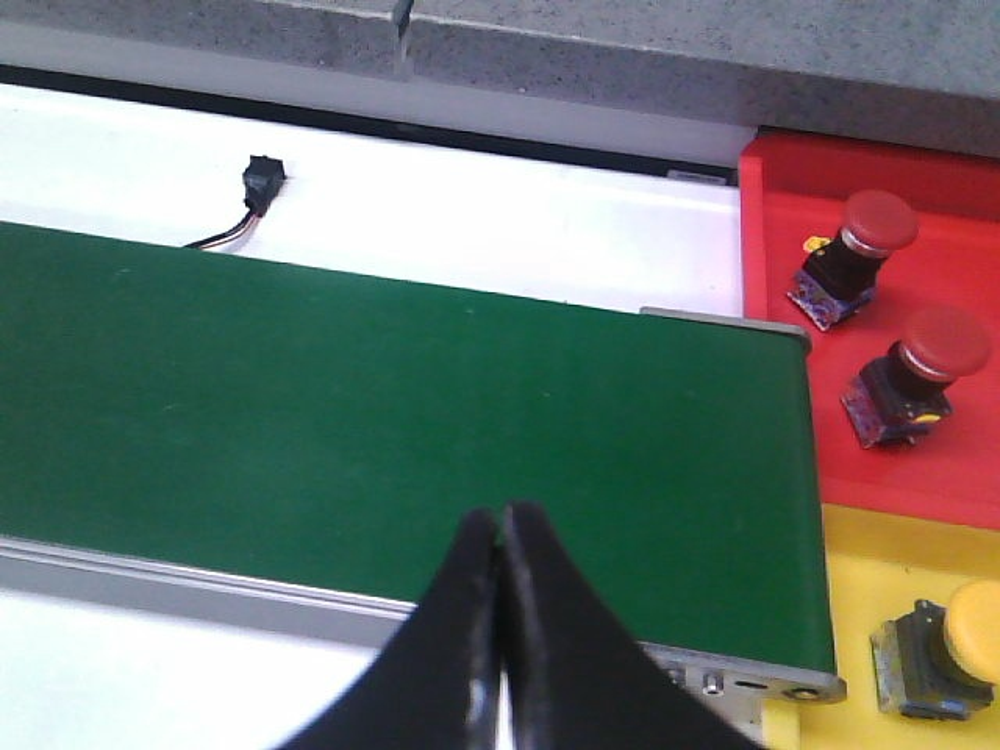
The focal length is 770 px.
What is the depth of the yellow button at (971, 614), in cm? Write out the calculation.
True size ~ 3.3 cm
Endpoints: (971, 582), (971, 675)
Size in the image = 675 - 582 = 93 px
Depth = focal length * true size / size in the image = 770 * 3.3 / 93 = 27.3 cm
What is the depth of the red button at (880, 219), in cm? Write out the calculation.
True size ~ 3.6 cm
Endpoints: (844, 213), (916, 225)
Size in the image = sqrt((916 - 844)**2 + (225 - 213)**2) = 73 px
Depth = focal length * true size / size in the image = 770 * 3.6 / 73 = 38.0 cm
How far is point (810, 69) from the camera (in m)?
0.43
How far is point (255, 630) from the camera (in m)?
0.34
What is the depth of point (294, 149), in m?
0.51
